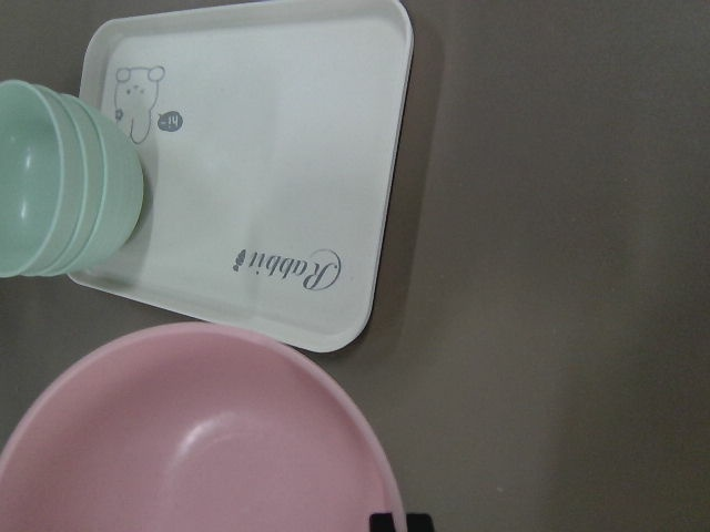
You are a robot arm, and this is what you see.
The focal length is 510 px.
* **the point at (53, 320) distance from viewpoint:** 467 millimeters.
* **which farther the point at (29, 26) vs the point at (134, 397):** The point at (29, 26).
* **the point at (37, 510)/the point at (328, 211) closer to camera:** The point at (37, 510).
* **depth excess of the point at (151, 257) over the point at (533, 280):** 136 millimeters.
